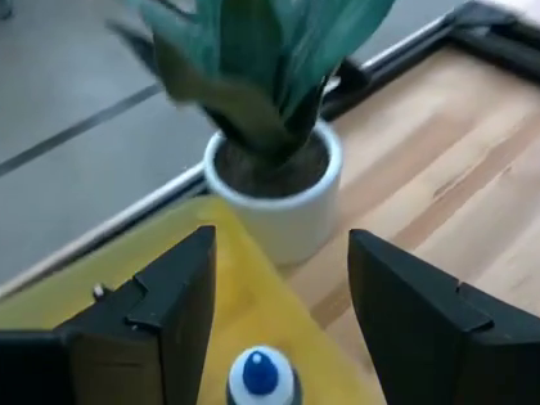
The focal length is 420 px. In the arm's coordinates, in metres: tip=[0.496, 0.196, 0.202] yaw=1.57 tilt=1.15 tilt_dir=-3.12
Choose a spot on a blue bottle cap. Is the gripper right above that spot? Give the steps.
Blue bottle cap: at (259, 377)
Where the gripper would land: (288, 379)
Error right in the picture ~ -0.012 m
Error up in the picture ~ -0.001 m
Picture right, in the arm's axes = (cos(yaw), sin(yaw)) = (cos(1.57), sin(1.57)) = (0.001, 1.000)
Picture up, in the arm's axes = (-sin(yaw), cos(yaw)) = (-1.000, 0.001)
Move = error right * picture right + error up * picture up = -0.012 * (0.001, 1.000) + (-0.001) * (-1.000, 0.001) = (0.001, -0.012) m
Target = tip + move = (0.496, 0.196) + (0.001, -0.012) = (0.497, 0.184) m
Distance to move = sqrt(0.001**2 + (-0.012)**2) = 0.012 m
Lined up (within 0.02 m)? 0.012 < 0.02, so yes
